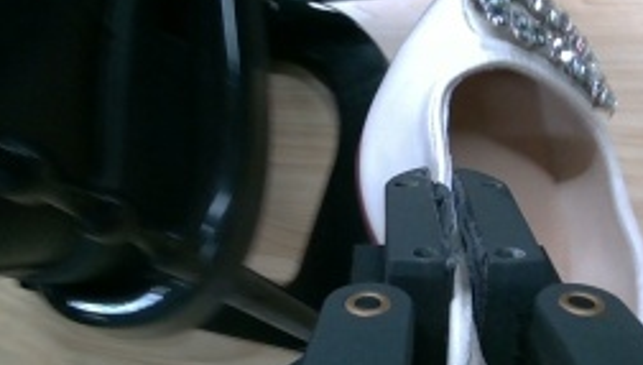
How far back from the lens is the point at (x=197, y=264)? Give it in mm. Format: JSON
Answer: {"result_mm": 196}
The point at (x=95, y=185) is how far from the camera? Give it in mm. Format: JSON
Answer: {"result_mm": 176}
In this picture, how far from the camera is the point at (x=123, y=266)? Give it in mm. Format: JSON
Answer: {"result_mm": 204}
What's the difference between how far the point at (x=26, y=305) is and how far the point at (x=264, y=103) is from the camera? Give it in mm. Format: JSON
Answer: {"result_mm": 215}
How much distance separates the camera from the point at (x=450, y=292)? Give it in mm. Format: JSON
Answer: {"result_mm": 79}
